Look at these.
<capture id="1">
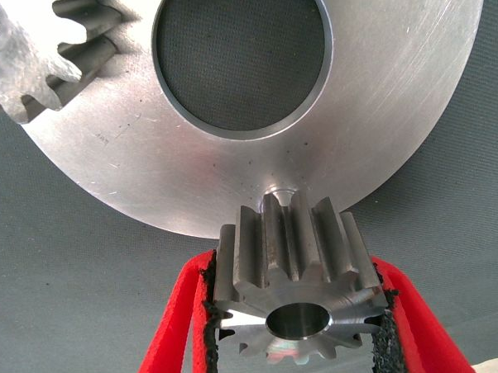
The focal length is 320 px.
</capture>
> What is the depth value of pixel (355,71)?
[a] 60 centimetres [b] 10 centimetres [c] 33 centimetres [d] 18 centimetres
[b] 10 centimetres
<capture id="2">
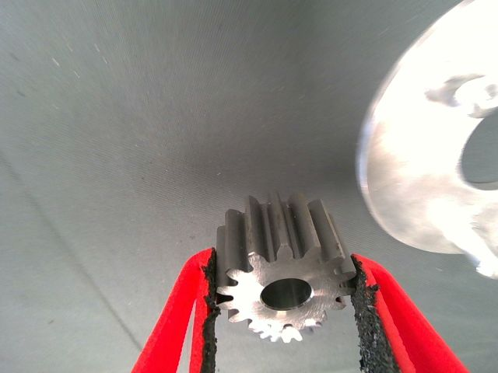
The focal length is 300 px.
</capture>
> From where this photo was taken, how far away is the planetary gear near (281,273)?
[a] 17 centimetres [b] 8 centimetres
[b] 8 centimetres
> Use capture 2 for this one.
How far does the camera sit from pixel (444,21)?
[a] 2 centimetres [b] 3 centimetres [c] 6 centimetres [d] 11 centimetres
[d] 11 centimetres
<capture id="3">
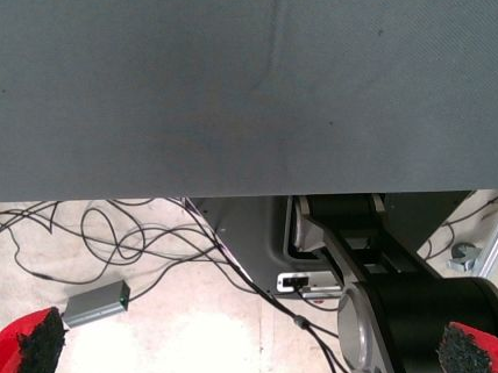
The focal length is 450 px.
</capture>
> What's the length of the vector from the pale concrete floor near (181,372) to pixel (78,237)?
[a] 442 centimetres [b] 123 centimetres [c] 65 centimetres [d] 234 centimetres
[c] 65 centimetres
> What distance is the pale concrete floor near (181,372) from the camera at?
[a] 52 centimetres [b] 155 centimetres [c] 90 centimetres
[b] 155 centimetres
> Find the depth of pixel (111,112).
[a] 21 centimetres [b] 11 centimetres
[a] 21 centimetres
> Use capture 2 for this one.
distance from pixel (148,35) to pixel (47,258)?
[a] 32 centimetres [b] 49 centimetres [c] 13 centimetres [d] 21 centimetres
[c] 13 centimetres
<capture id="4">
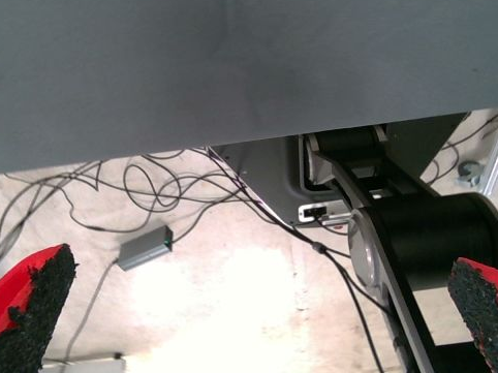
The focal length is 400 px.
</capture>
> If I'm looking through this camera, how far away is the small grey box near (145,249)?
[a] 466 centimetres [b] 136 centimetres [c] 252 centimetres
[b] 136 centimetres
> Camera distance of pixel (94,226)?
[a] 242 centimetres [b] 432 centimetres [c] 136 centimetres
[c] 136 centimetres
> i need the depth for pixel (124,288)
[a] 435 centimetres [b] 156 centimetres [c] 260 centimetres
[b] 156 centimetres
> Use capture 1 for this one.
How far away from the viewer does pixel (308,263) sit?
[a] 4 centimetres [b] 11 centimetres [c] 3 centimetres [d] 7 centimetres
[d] 7 centimetres
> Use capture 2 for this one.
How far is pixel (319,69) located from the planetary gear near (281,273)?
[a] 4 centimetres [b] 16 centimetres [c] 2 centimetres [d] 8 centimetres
[d] 8 centimetres
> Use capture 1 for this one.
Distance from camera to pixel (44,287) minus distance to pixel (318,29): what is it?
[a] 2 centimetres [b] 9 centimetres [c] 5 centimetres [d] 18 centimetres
[c] 5 centimetres
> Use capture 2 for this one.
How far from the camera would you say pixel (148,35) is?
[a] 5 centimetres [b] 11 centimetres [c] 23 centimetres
[b] 11 centimetres
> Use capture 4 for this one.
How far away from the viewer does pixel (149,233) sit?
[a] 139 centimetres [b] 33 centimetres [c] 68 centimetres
[a] 139 centimetres
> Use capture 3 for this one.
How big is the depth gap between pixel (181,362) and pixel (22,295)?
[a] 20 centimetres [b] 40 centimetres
[a] 20 centimetres
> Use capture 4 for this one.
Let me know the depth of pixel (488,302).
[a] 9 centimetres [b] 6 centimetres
[a] 9 centimetres
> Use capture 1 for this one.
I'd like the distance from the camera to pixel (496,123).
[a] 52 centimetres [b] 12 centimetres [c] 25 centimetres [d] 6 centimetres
[b] 12 centimetres
